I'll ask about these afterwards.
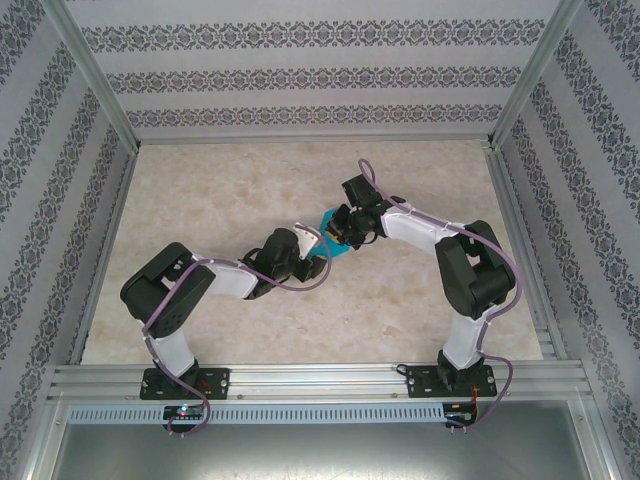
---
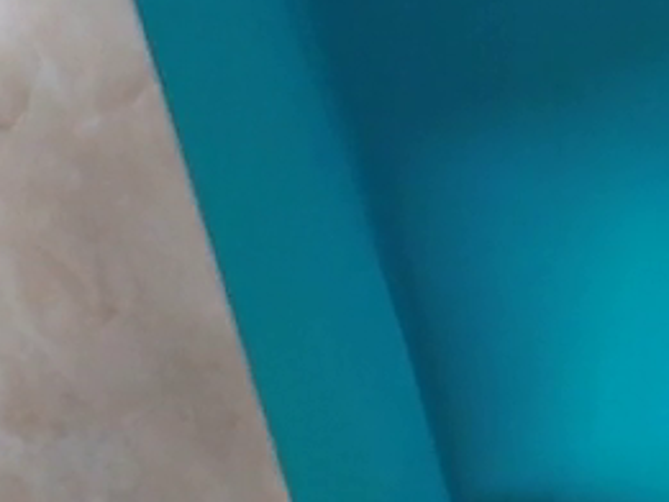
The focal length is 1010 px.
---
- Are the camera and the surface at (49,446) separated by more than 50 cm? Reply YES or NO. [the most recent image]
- NO
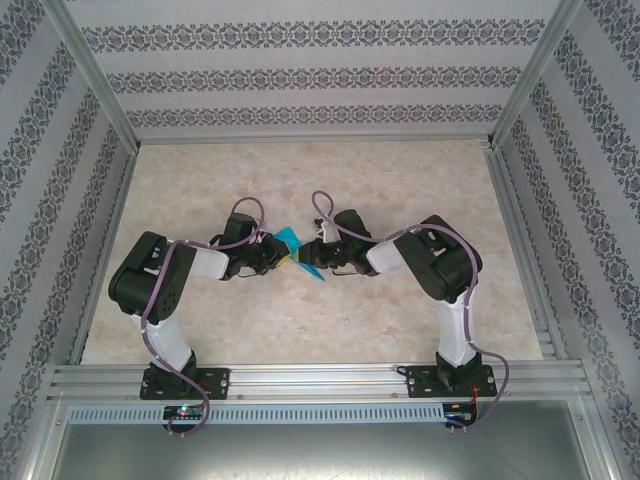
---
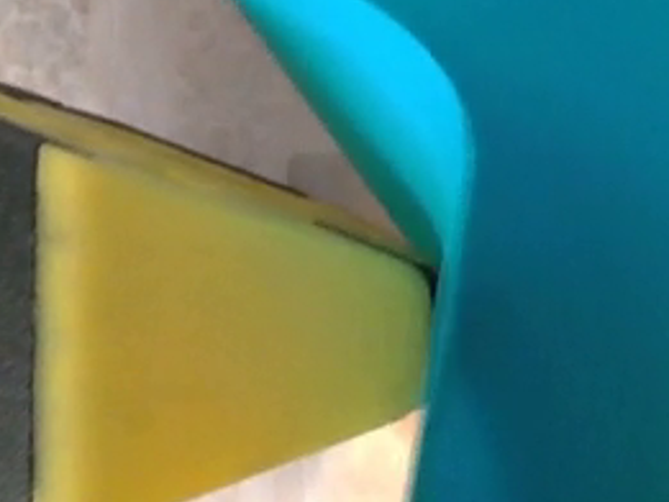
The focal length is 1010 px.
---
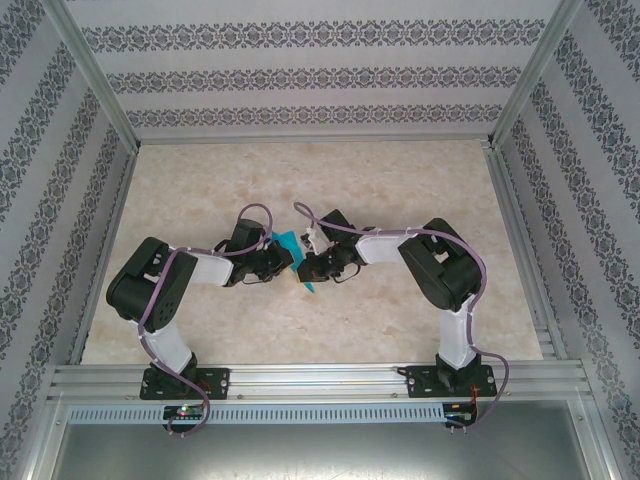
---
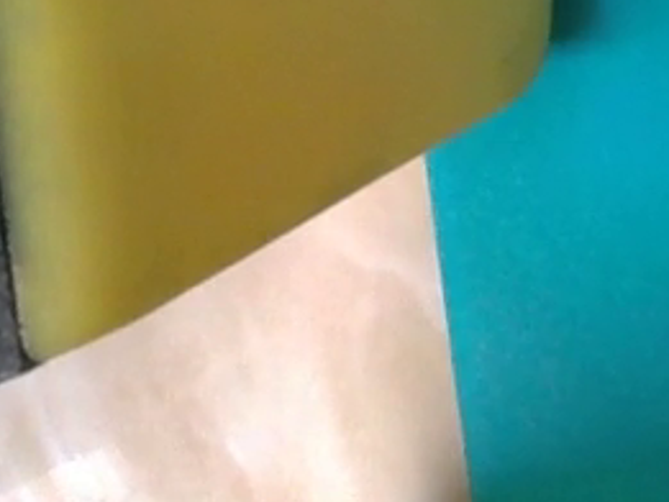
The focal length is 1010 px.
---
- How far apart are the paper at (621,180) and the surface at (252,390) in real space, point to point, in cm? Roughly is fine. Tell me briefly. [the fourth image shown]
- About 4 cm apart.
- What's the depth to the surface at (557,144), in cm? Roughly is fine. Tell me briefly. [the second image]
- 12 cm.
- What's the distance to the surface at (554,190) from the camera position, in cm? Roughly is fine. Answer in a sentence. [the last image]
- It's 7 cm away.
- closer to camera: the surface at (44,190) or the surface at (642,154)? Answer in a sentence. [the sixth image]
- The nearer one is the surface at (44,190).
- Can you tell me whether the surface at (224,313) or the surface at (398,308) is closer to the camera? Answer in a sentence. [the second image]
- The nearer one is the surface at (398,308).
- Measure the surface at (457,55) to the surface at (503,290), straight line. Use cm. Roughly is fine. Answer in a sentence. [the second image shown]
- It comes to 3 cm.
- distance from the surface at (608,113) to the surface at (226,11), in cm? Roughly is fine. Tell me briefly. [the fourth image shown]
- About 10 cm apart.
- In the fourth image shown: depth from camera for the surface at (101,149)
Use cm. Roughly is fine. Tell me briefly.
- 10 cm or so.
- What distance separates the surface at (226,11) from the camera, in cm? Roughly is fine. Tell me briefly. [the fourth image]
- Close to 18 cm.
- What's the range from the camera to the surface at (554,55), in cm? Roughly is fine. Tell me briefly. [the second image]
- Roughly 11 cm.
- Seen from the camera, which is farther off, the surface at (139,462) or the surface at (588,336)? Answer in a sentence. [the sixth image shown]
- The surface at (139,462) is farther.
